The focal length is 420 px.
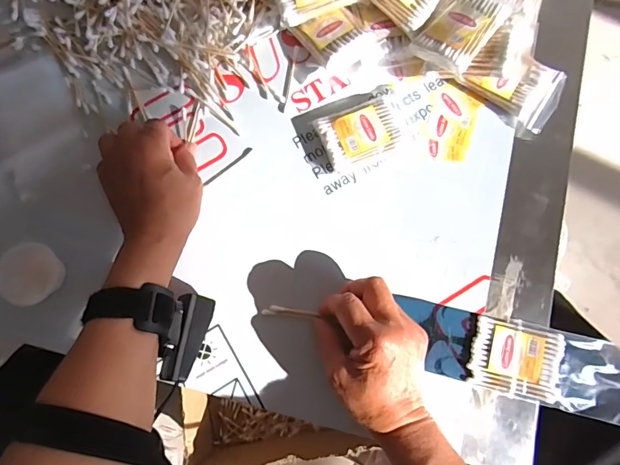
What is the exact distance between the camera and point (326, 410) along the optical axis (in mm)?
365

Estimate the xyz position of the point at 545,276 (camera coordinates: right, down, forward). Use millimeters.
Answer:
(214, 40, 387)

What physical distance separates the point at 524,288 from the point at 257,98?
0.31 meters

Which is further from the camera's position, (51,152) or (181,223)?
(51,152)

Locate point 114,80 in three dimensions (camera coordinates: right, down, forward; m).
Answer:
(-0.196, -0.152, 0.415)

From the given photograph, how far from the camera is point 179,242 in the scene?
13.27 inches

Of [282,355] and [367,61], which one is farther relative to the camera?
[367,61]

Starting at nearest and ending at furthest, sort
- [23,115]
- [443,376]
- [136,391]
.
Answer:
[136,391] → [443,376] → [23,115]

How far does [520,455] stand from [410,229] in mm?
212

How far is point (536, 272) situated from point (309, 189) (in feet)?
0.73

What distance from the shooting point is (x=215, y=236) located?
0.39 m

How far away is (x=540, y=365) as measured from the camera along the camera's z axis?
1.201ft

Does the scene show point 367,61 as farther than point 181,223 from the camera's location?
Yes

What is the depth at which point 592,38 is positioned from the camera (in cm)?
94.3

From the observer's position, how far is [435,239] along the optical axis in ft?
1.30

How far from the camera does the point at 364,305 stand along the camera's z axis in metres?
0.34

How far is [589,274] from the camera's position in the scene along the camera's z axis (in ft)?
2.79

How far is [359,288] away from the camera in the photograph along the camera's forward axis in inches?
14.14

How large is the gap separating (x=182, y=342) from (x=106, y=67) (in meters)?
0.29

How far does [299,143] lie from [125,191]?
0.17m

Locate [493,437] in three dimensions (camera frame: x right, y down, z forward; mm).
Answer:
(156, 174, 364)

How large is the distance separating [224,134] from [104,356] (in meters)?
0.23

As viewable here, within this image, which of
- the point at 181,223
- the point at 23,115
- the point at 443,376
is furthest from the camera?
the point at 23,115
